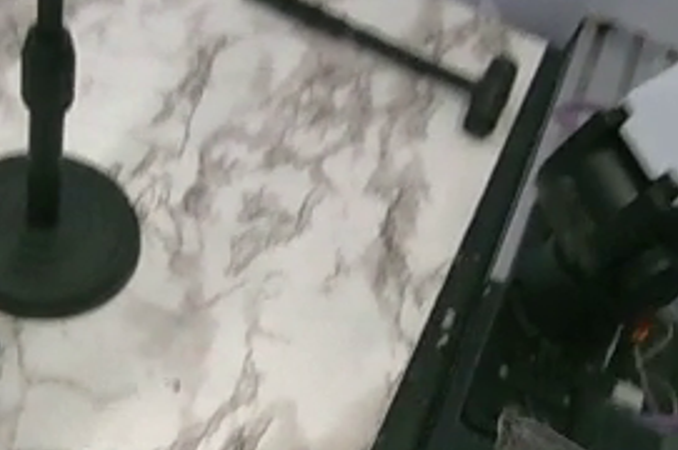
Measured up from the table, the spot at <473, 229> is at zero centimetres.
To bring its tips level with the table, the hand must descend thirty-two centimetres.
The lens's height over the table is forty-six centimetres.
